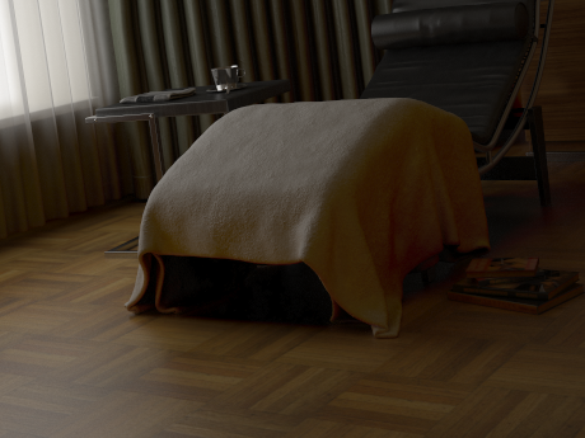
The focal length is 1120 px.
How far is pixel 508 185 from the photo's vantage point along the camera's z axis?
429 centimetres

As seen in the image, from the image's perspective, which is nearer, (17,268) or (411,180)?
(411,180)

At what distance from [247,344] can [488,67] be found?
1506 millimetres

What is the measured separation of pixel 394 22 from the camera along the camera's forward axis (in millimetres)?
4030

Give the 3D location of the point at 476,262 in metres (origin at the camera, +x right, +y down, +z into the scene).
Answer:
(0.48, 0.11, 3.02)

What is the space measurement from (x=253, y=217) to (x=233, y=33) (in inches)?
81.4

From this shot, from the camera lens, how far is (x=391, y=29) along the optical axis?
4036mm

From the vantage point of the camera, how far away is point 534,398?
2.31 m

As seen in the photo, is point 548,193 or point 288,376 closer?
point 288,376

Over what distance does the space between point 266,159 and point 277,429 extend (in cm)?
90

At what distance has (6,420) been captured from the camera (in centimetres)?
252

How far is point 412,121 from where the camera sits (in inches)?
121

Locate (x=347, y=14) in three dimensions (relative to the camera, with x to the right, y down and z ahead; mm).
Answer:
(245, -901, 4900)

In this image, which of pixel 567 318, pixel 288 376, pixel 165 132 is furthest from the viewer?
pixel 165 132

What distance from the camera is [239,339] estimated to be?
2877 mm

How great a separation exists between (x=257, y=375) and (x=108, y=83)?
7.98 feet

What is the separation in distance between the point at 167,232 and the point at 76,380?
50cm

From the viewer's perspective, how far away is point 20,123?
4330mm

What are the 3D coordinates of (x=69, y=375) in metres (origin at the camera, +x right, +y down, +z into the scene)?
(-0.54, 0.37, 2.77)

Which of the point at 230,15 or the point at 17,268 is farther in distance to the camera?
the point at 230,15

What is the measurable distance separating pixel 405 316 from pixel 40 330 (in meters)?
1.02

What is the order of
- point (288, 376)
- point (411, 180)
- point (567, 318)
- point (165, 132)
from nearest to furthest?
point (288, 376), point (567, 318), point (411, 180), point (165, 132)

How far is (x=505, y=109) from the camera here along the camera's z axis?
3686 millimetres
